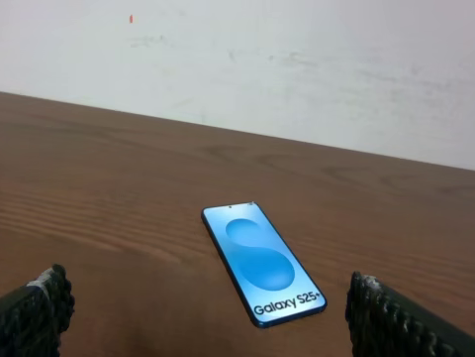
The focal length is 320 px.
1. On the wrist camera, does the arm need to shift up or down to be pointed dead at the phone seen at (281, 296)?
down
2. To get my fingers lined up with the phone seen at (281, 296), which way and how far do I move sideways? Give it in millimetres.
right by 63
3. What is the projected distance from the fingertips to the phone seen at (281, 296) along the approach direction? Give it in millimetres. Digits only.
143
